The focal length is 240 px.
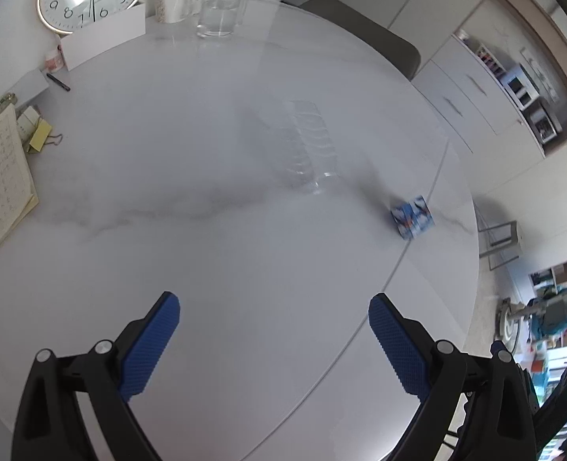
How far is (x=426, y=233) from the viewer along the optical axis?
350 millimetres

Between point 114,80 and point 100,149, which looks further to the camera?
point 114,80

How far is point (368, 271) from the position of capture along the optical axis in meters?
0.290

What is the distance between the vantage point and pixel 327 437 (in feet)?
0.672

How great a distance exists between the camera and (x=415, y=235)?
289mm

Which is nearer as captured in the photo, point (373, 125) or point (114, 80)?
point (114, 80)

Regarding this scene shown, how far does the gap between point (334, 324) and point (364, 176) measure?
0.704 ft

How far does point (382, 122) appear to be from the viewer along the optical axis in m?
0.413

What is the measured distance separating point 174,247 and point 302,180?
173 millimetres

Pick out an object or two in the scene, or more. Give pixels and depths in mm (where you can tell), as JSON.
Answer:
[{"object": "white mug", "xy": [173, 2]}, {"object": "round white marble table", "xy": [207, 260], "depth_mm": 234}]

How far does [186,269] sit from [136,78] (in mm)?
316

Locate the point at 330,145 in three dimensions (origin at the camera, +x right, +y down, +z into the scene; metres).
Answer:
(0.070, -0.125, 0.340)

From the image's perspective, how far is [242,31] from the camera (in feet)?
1.309

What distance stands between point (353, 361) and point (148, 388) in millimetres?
224

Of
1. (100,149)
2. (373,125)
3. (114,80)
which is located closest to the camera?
(100,149)

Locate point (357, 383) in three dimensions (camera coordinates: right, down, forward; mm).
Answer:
(90, 181, 238)

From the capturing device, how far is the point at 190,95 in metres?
0.295

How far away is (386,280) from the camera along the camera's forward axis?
295 millimetres
